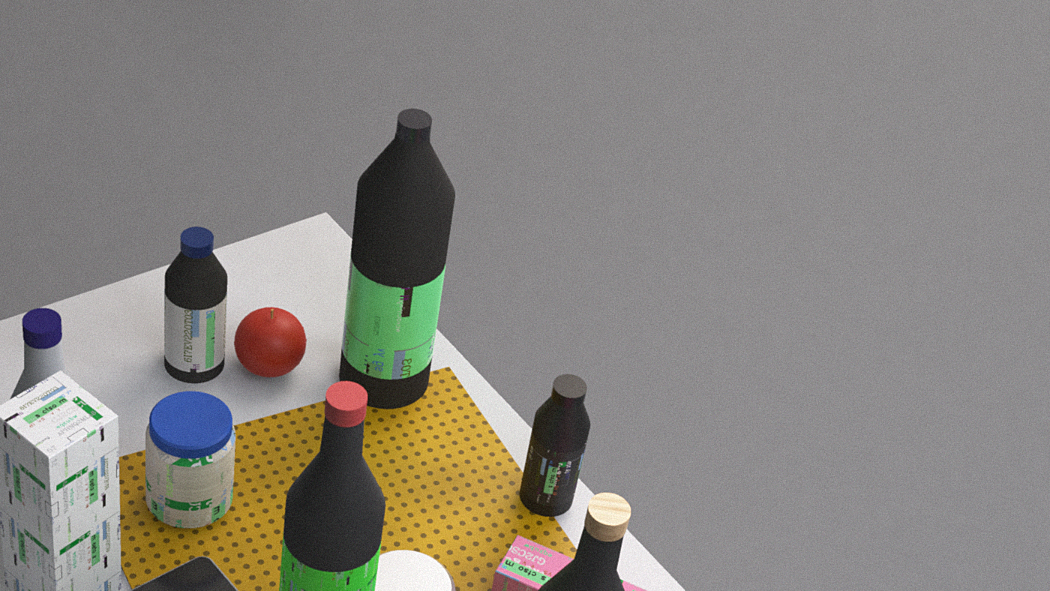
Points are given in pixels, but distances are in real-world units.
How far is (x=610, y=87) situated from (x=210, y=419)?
2232mm

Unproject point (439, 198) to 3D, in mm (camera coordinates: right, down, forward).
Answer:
(-76, -85, 1531)

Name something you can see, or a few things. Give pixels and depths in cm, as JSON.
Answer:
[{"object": "box", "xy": [59, 490], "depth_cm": 132.6}]

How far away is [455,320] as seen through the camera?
299.4cm

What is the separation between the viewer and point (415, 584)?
147.0 cm

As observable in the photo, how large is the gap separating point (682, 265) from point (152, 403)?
5.542 ft

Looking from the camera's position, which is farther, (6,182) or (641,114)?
(641,114)

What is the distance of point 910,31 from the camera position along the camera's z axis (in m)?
3.948

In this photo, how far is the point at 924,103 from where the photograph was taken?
12.236ft

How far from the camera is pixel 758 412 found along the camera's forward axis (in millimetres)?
2926

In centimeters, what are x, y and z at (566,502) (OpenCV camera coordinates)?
(3.8, 18.9, 159.2)

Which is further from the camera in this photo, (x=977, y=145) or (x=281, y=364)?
(x=977, y=145)

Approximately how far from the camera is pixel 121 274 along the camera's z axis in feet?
9.722

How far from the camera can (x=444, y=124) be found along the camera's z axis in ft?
11.234

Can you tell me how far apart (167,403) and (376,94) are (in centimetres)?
203.6

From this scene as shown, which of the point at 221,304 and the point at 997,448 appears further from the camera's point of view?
the point at 997,448

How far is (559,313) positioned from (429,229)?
59.82 inches

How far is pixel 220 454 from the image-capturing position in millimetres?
1482
